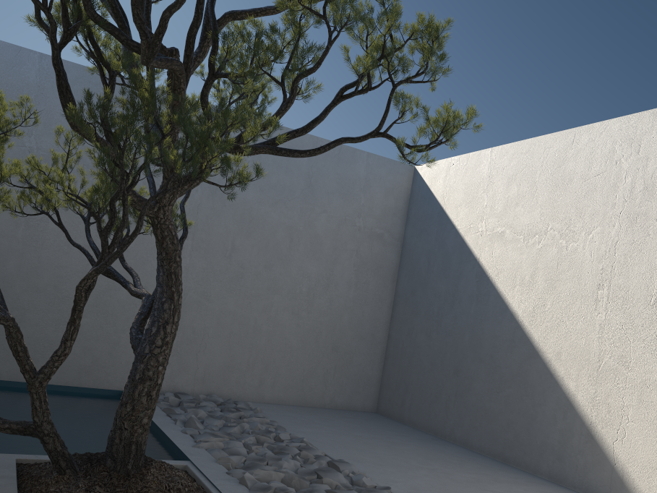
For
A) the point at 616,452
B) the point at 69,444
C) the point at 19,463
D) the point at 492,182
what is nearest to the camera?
the point at 19,463

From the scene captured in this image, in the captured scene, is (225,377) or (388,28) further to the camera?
(225,377)

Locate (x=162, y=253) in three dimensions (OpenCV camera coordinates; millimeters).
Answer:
(-789, 34, 3056)

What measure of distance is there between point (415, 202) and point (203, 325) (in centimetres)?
266

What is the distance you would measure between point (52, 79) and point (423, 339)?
4.13 metres

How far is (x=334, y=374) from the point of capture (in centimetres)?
667

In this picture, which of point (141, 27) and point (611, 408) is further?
point (611, 408)

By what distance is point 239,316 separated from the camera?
621cm

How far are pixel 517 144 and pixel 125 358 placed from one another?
3991 mm

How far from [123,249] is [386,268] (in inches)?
187

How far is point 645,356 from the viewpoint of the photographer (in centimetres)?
420

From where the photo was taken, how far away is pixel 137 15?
215 cm

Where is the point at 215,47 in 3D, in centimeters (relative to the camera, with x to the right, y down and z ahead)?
(-45, -79, 261)

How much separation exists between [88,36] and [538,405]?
4.01 meters

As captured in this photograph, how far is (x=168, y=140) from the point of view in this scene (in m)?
2.59

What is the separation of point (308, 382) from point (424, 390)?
1.20m

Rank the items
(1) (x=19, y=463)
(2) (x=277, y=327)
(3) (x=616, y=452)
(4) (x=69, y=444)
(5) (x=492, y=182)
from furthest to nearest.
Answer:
1. (2) (x=277, y=327)
2. (5) (x=492, y=182)
3. (3) (x=616, y=452)
4. (4) (x=69, y=444)
5. (1) (x=19, y=463)

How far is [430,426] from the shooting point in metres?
6.01

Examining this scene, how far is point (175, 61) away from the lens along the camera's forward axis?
2.51 metres

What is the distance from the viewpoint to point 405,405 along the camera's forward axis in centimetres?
644

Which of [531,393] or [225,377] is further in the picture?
[225,377]

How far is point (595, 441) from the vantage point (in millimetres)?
4394

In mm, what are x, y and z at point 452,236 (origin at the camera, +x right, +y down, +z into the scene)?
(1222, -94, 6316)
